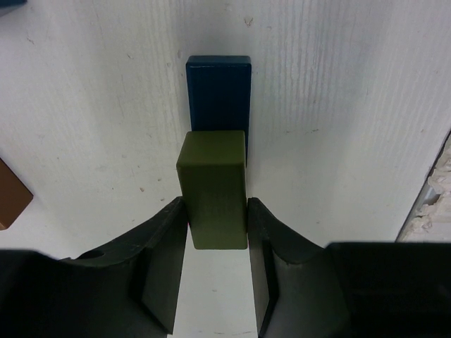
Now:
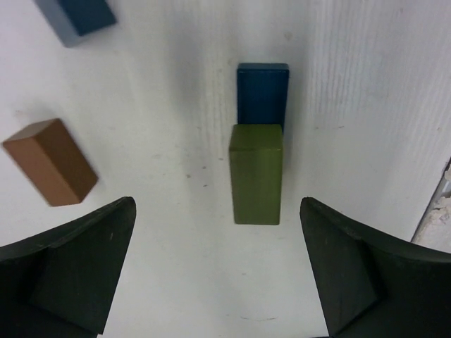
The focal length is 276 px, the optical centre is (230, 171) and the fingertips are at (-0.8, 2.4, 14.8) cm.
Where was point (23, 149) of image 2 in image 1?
out of view
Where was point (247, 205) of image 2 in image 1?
[207, 229]
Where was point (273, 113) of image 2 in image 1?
[235, 117]
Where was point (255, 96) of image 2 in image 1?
[211, 96]
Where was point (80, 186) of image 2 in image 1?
[7, 208]
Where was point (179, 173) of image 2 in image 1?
[130, 187]
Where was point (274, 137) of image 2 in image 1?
[235, 147]
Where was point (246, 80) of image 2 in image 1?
[200, 77]
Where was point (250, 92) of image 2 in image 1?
[205, 92]
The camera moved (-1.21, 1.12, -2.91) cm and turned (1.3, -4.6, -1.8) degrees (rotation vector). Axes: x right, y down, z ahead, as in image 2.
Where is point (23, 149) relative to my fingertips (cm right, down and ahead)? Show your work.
Match in image 1: out of view, so can't triangulate
Depth by eye ≈ 18.4 cm
Right of the camera ≈ -14.0 cm
Down from the camera ≈ -1.5 cm
From the fingertips = (right, down, depth) − fingertips = (-14.0, -1.5, 18.4) − (-0.8, 2.4, 14.8) = (-13.2, -3.9, 3.6) cm
Would the fingertips close on that exact spot? no
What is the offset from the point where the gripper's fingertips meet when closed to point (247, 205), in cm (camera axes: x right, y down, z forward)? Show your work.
Match in image 1: (207, 229)
Lens distortion: small
With the camera's turn undone = (207, 229) rotated by (-1.3, 4.6, 1.8) degrees = (227, 235)
Shift in y = 235 − 205 = 30 px
Pixels from centre = 235 − 171 = 64 px
Depth = (focal length × move down − pixels from centre × move ahead) / shift = (276 × 1.12 − 64 × (-2.91)) / 30 = (309.12 − (-186.24)) / 30 = 495.36 / 30 = 16.5 cm
Right of the camera = (x − centre x) × depth / focal length = (247 − 230) × 16.5 / 276 = 1.0 cm
Down from the camera = (y − centre y) × depth / focal length = (205 − 171) × 16.5 / 276 = 2.0 cm
From the fingertips = (right, down, depth) − fingertips = (1.0, 2.0, 16.5) − (-0.8, 2.4, 14.8) = (1.8, -0.4, 1.7) cm
Would the fingertips close on that exact spot? maybe
